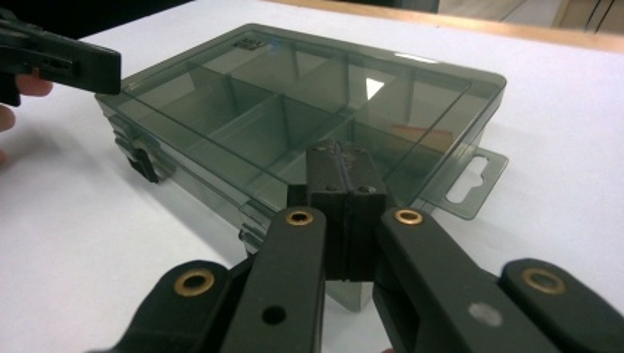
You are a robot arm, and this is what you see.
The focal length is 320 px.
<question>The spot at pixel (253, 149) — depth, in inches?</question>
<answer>About 6.9 inches.</answer>
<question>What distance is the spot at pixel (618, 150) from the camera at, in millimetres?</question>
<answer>It's about 180 millimetres away.</answer>
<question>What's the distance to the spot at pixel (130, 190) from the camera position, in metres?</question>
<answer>Its depth is about 0.195 metres.</answer>
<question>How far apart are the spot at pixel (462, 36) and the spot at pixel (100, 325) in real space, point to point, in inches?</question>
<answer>Somewhere around 14.4 inches.</answer>
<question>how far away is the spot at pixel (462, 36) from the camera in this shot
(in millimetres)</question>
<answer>About 319 millimetres.</answer>
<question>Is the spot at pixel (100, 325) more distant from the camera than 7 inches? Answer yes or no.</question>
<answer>No.</answer>
